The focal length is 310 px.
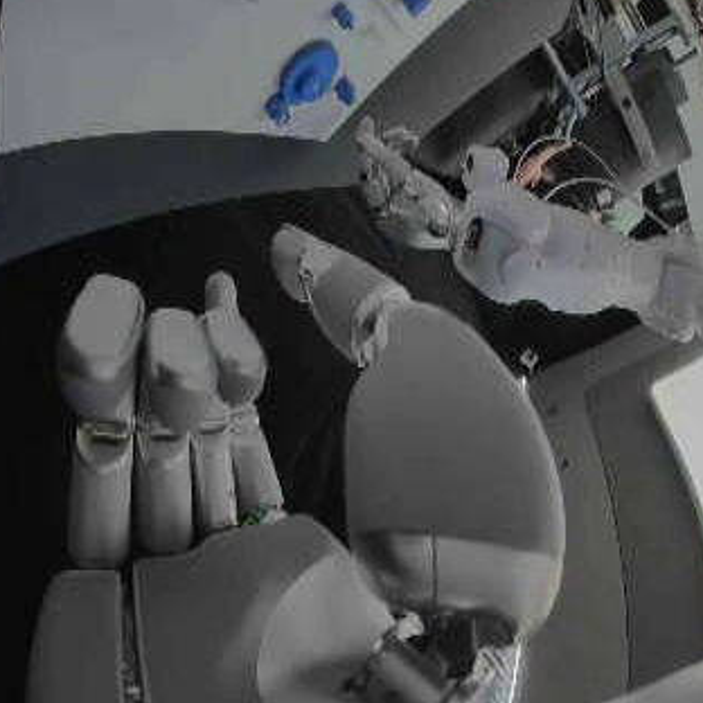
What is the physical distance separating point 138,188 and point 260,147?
152mm

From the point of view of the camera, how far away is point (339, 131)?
41.7 cm

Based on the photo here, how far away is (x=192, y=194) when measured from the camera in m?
0.30

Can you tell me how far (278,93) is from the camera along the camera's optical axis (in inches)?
9.32

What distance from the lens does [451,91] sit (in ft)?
1.73

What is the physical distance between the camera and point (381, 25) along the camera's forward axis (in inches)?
9.15

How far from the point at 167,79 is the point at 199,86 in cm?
3.0

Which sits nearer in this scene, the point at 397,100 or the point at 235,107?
the point at 235,107

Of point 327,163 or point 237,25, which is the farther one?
point 327,163

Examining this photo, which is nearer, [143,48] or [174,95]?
[143,48]

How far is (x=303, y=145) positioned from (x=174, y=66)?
0.26 m

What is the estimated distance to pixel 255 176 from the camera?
0.38 meters

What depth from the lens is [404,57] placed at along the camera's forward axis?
0.31 metres

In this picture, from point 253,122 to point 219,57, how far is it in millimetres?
101

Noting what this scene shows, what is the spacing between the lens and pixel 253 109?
0.24 meters

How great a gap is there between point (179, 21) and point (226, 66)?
0.06 m

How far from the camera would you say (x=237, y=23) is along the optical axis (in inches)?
5.64

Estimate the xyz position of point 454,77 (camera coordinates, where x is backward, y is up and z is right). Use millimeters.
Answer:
(-469, 396, 209)

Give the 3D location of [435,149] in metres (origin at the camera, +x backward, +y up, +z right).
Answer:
(-1.439, 0.821, 0.468)

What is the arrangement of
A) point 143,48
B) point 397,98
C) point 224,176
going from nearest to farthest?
point 143,48 < point 224,176 < point 397,98

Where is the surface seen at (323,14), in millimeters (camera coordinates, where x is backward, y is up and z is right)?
(-181, 210, -10)

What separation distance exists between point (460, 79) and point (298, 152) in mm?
366

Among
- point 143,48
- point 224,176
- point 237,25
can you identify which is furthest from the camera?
point 224,176
